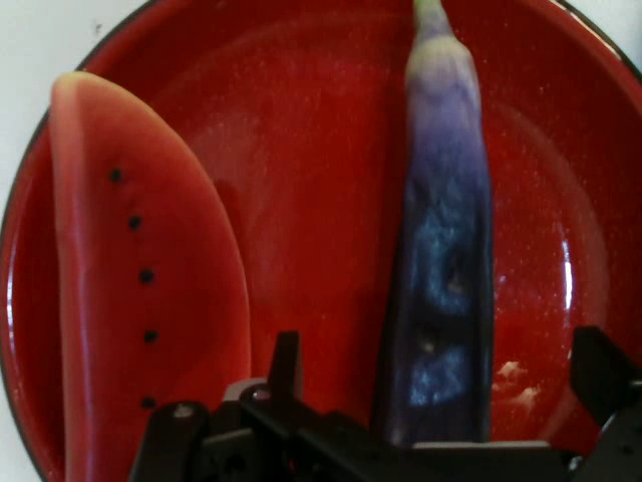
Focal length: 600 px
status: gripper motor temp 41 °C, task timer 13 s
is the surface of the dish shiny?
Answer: yes, it's glossy
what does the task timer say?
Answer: 13 s
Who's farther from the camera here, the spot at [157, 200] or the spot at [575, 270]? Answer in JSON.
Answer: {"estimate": "spot at [575, 270]"}
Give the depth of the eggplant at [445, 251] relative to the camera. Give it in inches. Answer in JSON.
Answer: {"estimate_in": 8.0}
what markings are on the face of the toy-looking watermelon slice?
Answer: it has a line of small black dots that look like seeds.
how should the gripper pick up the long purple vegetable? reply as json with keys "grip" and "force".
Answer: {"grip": "close the jaws across its narrow width, around the middle of the body", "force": "gentle, so the skin doesn't bruise"}
